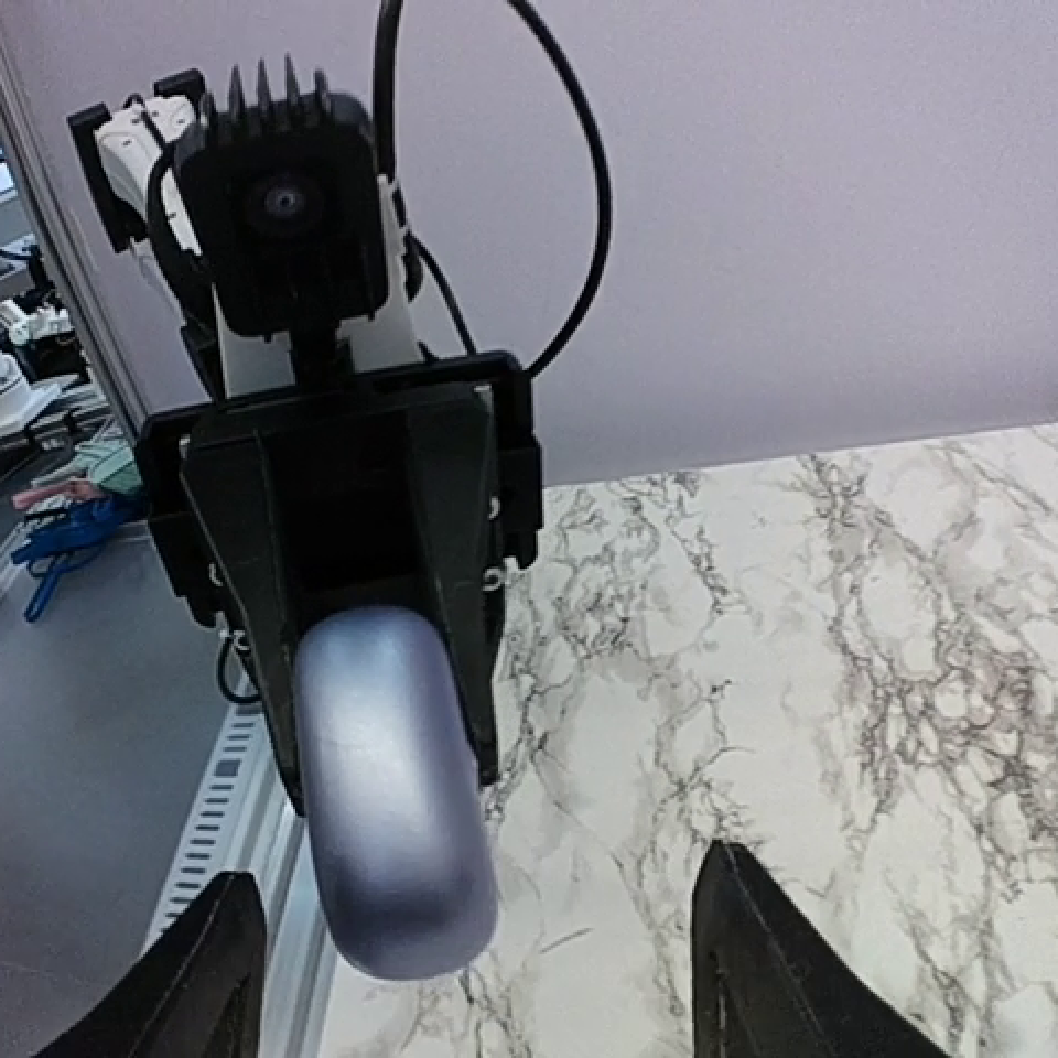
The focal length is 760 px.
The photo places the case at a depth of 10.3 centimetres.
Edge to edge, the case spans 2.6 centimetres.
